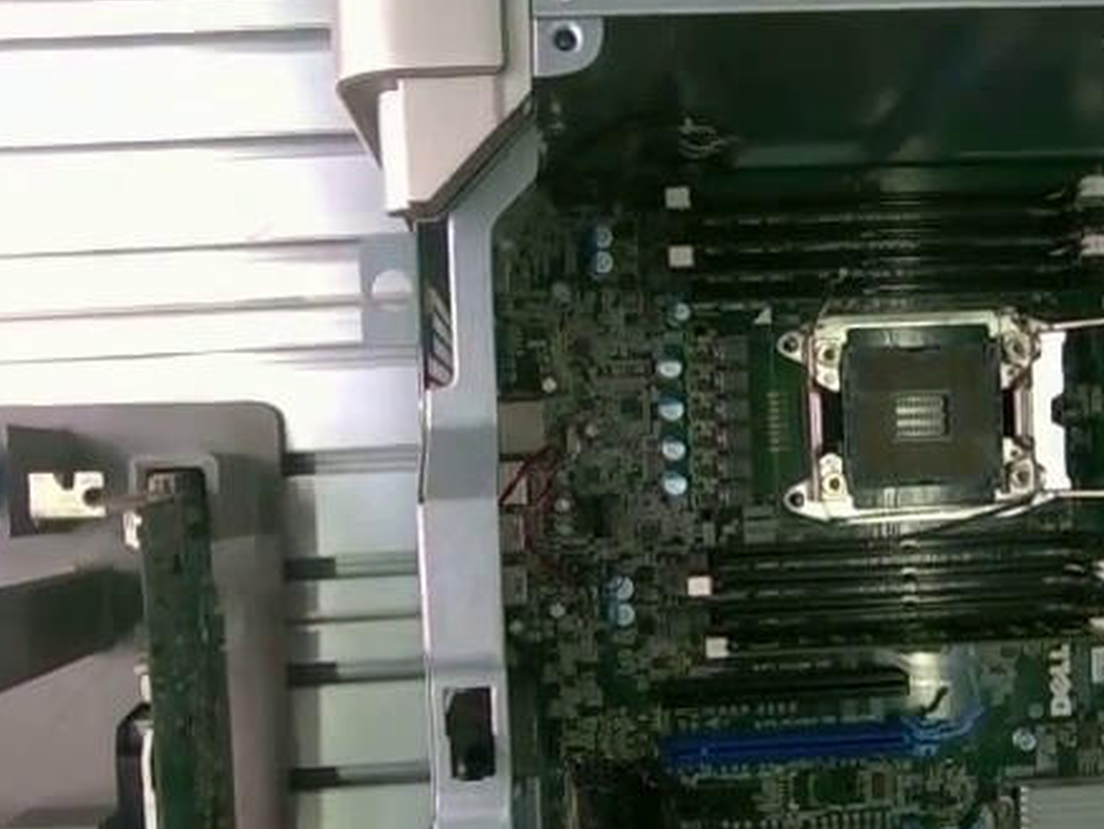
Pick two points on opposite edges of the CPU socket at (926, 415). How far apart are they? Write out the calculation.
Physical span ≈ 8.1 cm
Edge pixels: (810, 420), (1034, 412)
Span in pixels = √((1034 - 810)² + (420 - 412)²) = 224 px
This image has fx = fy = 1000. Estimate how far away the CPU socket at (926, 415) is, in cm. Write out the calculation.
Distance = focal length · physical span / span in pixels = 1000 · 8.1 / 224 = 36.2 cm
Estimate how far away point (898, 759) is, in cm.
36.4
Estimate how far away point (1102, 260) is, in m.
0.357
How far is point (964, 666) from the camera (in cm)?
36.3
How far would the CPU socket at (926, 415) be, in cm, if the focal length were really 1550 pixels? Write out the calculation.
Distance = focal length · physical span / span in pixels = 1550 · 8.1 / 224 = 56.0 cm
